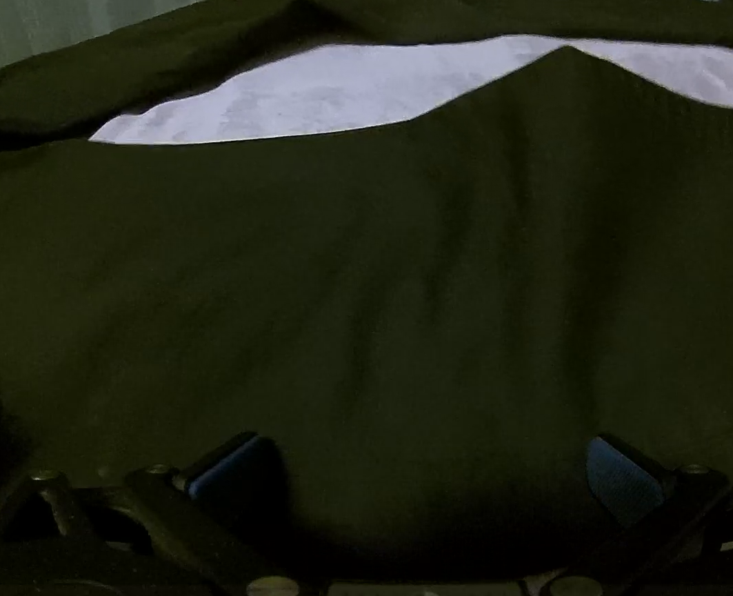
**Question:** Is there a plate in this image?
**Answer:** No

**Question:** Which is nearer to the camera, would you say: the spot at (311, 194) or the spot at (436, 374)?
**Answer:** The spot at (436, 374)

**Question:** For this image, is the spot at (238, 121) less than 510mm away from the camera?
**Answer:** Yes

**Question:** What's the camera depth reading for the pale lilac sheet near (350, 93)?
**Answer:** 258mm

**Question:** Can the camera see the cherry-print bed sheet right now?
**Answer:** No

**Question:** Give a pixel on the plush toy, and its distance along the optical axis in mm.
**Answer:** I'd need a view that shows the plush toy, and this one doesn't.

